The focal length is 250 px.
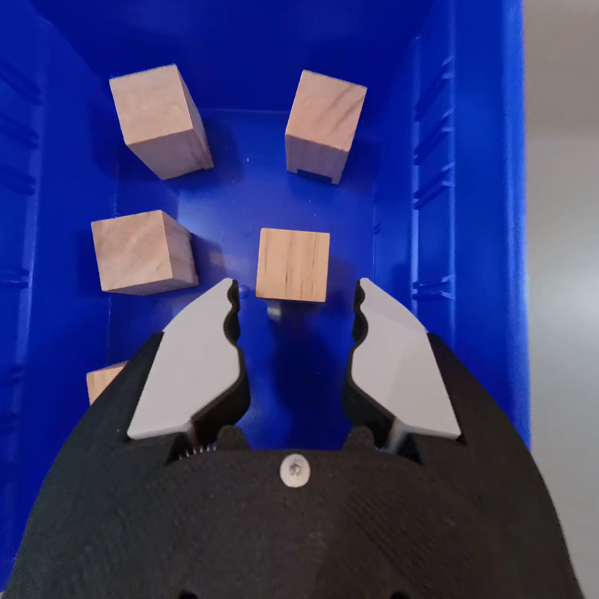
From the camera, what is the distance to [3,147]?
4.52 inches

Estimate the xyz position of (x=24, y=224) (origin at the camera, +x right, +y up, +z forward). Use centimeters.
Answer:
(-13.6, 3.7, 12.4)

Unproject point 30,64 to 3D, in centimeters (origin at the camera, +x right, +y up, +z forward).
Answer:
(-13.2, 11.5, 12.3)

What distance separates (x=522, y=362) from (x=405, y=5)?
161 mm

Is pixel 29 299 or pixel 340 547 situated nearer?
pixel 340 547

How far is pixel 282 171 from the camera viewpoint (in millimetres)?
178

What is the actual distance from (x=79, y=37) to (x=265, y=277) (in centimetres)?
16.5

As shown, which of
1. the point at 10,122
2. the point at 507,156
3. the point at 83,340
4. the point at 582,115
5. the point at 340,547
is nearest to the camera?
the point at 340,547

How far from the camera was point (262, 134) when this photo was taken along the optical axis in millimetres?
178

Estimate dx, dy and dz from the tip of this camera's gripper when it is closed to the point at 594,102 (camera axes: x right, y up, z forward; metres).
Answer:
(0.221, 0.137, 0.043)

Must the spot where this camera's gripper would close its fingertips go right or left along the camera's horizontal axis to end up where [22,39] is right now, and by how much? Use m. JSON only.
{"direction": "left", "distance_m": 0.130}

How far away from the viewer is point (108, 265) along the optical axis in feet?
0.448

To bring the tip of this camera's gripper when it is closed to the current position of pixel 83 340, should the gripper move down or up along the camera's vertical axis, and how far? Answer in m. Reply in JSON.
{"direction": "down", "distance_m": 0.034}

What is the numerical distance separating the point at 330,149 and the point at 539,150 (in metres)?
0.168

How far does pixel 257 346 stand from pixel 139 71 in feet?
0.611

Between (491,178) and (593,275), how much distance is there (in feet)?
0.582

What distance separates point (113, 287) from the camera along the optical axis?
5.36 inches

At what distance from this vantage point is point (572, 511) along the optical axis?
176 mm

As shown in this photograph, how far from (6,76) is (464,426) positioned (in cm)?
22.5

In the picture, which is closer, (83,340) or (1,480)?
(1,480)

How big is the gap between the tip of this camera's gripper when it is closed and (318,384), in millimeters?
75

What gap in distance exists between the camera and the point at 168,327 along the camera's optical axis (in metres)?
0.092

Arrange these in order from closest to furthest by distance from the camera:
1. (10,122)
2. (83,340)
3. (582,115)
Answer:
(10,122) < (83,340) < (582,115)

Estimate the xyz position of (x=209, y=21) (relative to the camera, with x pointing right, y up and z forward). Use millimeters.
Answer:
(-46, 141, 127)

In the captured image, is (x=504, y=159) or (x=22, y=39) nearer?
(x=504, y=159)

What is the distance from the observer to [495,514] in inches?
1.87

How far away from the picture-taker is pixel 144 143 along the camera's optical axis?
0.462 ft
